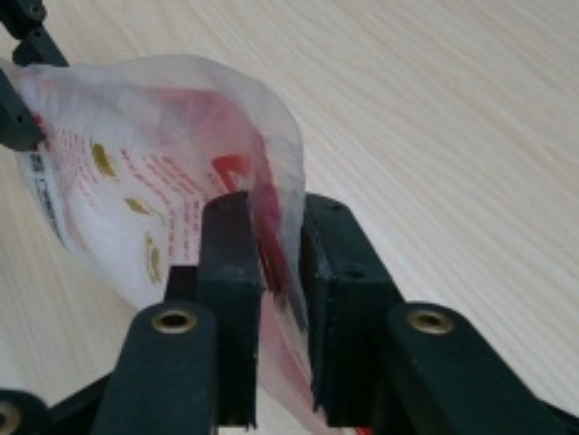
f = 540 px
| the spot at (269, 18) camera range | 0.447 meters |
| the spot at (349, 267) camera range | 0.083 meters |
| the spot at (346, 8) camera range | 0.464 meters |
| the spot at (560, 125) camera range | 0.399 meters |
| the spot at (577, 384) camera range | 0.289 meters |
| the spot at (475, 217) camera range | 0.344 meters |
